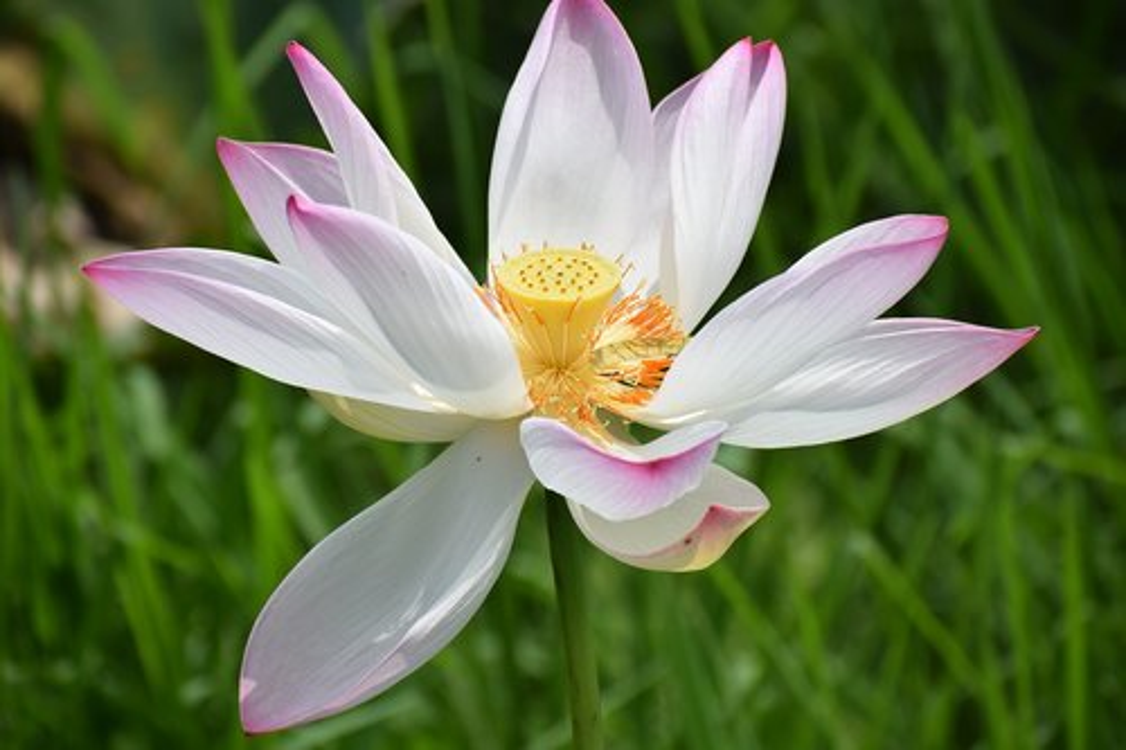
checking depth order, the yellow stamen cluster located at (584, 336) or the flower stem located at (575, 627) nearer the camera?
the flower stem

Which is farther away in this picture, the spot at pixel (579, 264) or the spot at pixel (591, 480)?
the spot at pixel (579, 264)

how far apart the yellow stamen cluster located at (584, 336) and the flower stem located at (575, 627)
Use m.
0.116 metres

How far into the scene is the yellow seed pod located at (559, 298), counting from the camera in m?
0.655 metres

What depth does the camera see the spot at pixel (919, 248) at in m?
0.598 metres

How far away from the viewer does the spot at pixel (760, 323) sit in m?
0.604 metres

